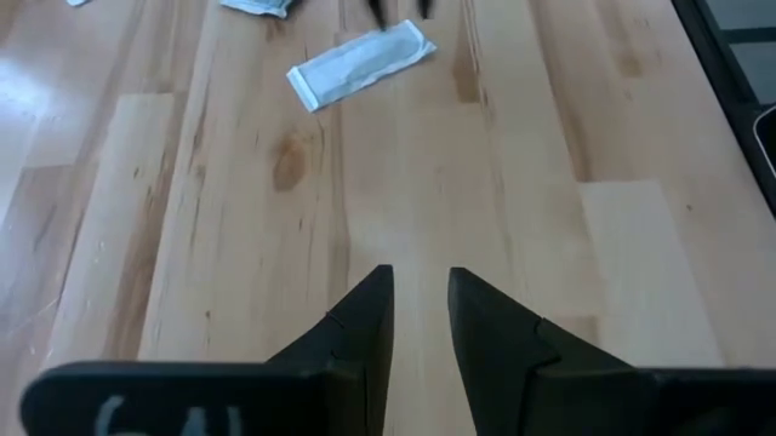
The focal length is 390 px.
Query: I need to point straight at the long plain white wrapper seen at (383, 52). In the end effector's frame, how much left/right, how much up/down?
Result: left: 1.5 cm, up: 7.2 cm
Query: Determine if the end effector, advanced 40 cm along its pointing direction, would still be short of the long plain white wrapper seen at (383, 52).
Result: nope
